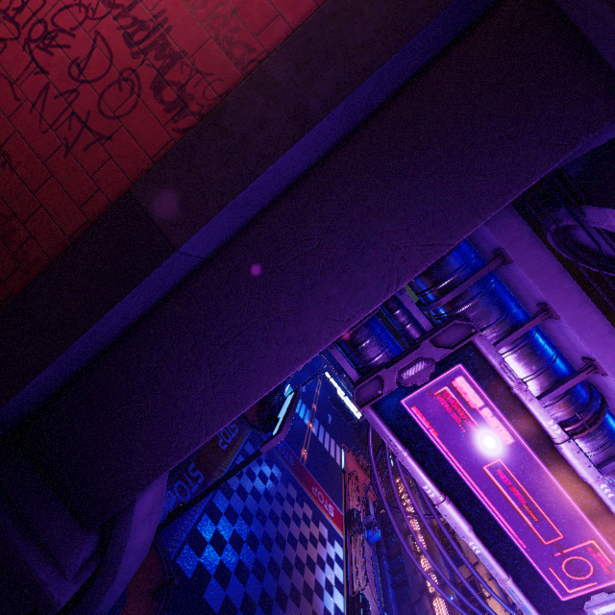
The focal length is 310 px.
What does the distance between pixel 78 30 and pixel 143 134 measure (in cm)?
204

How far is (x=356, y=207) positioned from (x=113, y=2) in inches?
202

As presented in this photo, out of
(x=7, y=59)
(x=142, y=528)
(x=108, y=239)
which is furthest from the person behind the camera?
(x=142, y=528)

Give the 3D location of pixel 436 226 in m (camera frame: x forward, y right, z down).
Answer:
(5.49, 2.31, -1.45)

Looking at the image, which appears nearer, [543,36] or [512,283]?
[543,36]

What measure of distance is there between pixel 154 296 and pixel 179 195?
6.51 ft

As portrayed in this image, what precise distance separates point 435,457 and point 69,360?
769 centimetres

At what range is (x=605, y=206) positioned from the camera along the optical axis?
6.09 metres

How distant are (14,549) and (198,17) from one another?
10.1 metres

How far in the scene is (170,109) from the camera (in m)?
4.99

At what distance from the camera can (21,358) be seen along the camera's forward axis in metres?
5.18

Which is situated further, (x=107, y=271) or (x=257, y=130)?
(x=107, y=271)

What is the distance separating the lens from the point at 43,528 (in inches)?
249

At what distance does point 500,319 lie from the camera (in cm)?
684

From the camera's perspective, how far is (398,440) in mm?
6980

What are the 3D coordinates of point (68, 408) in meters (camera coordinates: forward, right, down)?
(6.46, -5.02, 2.13)

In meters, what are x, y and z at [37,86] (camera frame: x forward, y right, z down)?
(5.21, -4.56, -3.73)

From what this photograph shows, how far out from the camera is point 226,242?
5867 mm

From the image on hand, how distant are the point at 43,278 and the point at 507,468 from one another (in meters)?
9.60

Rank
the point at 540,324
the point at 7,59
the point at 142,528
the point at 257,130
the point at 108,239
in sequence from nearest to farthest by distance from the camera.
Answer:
1. the point at 257,130
2. the point at 108,239
3. the point at 7,59
4. the point at 142,528
5. the point at 540,324

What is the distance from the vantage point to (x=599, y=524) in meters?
6.34

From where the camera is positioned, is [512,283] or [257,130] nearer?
[257,130]

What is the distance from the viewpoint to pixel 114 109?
5.09 meters
